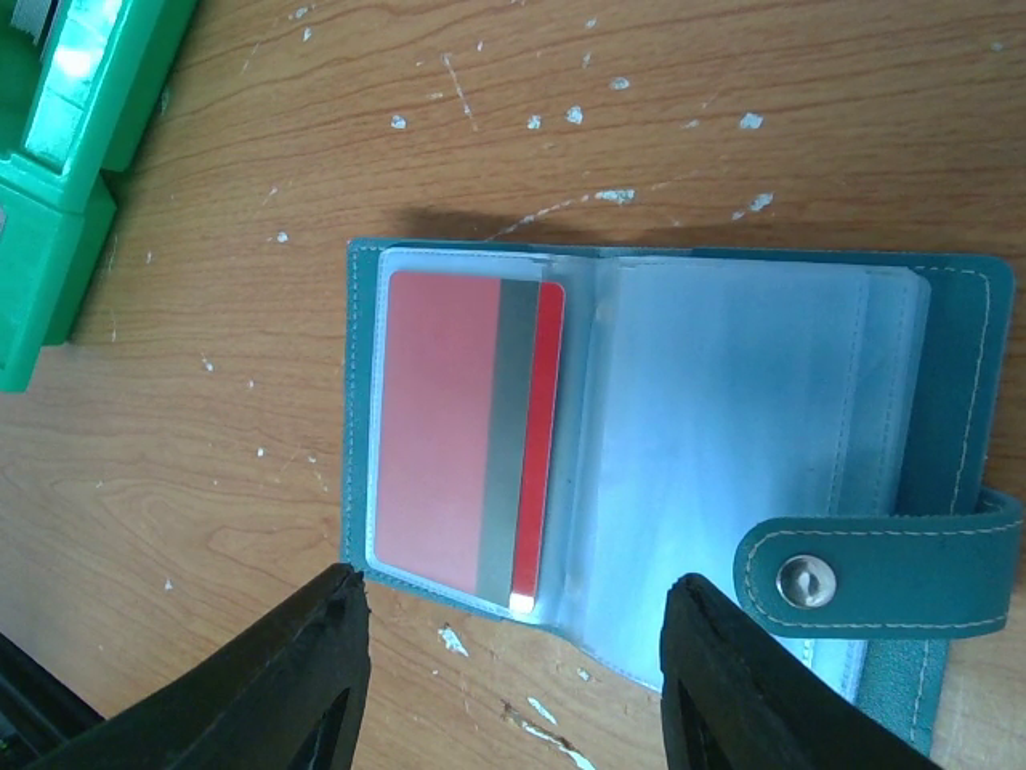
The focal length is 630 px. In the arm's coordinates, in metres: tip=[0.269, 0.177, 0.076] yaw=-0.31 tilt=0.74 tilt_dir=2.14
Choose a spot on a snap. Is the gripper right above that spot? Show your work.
Snap: at (807, 581)
Going straight down, the gripper lands at: (658, 523)
Offset right in the picture: about 0.033 m
Offset up in the picture: about -0.002 m
Picture right, in the arm's axes = (cos(yaw), sin(yaw)) = (cos(-0.31), sin(-0.31)) = (0.952, -0.305)
Picture up, in the arm's axes = (-sin(yaw), cos(yaw)) = (0.305, 0.952)
Move = offset right * picture right + offset up * picture up = 0.033 * (0.952, -0.305) + (-0.002) * (0.305, 0.952) = (0.031, -0.012) m
Goal = tip + move = (0.269, 0.177) + (0.031, -0.012) = (0.300, 0.165) m
Distance to move = sqrt(0.031^2 + (-0.012)^2) = 0.033 m
Lined up (within 0.02 m)? 0.033 >= 0.02, so no
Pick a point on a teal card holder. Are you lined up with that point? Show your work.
Teal card holder: at (946, 401)
Going straight down, the gripper lands at: (658, 523)
Offset right in the picture: about 0.052 m
Offset up in the picture: about 0.028 m
Picture right, in the arm's axes = (cos(yaw), sin(yaw)) = (cos(-0.31), sin(-0.31)) = (0.952, -0.305)
Picture up, in the arm's axes = (-sin(yaw), cos(yaw)) = (0.305, 0.952)
Move = offset right * picture right + offset up * picture up = 0.052 * (0.952, -0.305) + 0.028 * (0.305, 0.952) = (0.058, 0.011) m
Goal = tip + move = (0.269, 0.177) + (0.058, 0.011) = (0.327, 0.188) m
Distance to move = sqrt(0.058^2 + 0.011^2) = 0.059 m
Lined up (within 0.02 m)? 0.059 >= 0.02, so no
